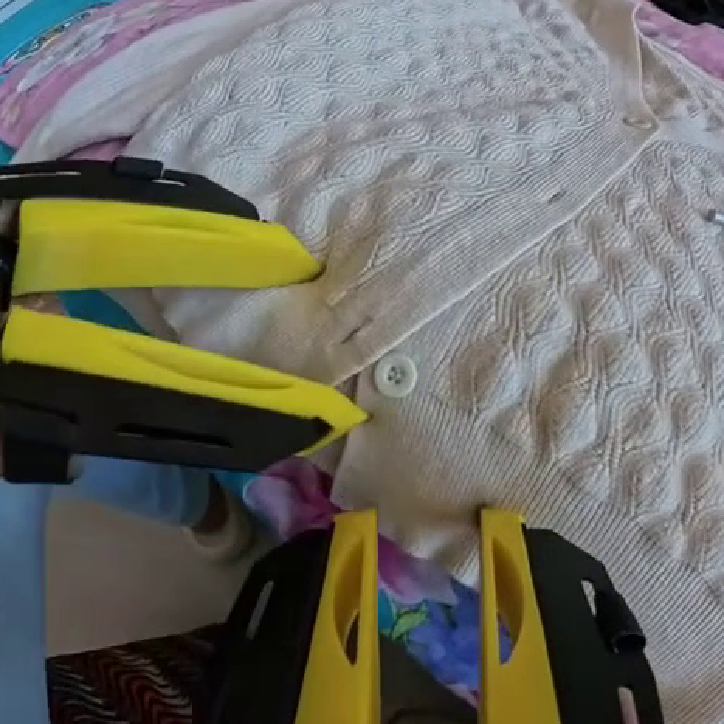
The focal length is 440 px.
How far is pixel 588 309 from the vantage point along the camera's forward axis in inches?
6.77

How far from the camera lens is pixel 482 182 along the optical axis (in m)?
0.21

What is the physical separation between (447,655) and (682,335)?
19.7cm

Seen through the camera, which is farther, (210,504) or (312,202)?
(210,504)

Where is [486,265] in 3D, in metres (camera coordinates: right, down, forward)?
(0.050, -0.042, 0.183)

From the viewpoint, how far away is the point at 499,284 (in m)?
0.18

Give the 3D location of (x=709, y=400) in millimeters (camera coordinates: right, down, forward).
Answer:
(146, 5, 151)

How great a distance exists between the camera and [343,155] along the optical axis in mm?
218

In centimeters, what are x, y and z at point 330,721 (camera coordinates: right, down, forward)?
(-0.7, 5.4, 5.2)

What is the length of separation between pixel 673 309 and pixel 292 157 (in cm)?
19.5

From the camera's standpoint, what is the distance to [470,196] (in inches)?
7.94

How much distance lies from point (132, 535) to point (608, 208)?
0.84 metres

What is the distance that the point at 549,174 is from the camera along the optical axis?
212mm

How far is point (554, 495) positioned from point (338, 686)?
0.12m

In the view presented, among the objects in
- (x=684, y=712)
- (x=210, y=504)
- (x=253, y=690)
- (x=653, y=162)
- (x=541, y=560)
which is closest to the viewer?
(x=253, y=690)

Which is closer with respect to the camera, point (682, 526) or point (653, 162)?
point (682, 526)

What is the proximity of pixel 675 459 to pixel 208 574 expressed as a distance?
732 millimetres

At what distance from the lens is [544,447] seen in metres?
0.15

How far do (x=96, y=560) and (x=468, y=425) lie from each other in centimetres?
84.2

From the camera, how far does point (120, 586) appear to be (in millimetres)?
678

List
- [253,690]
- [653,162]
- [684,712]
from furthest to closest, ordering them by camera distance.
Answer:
[653,162] > [684,712] > [253,690]

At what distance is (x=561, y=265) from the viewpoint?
0.597ft

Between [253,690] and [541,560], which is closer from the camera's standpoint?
[253,690]
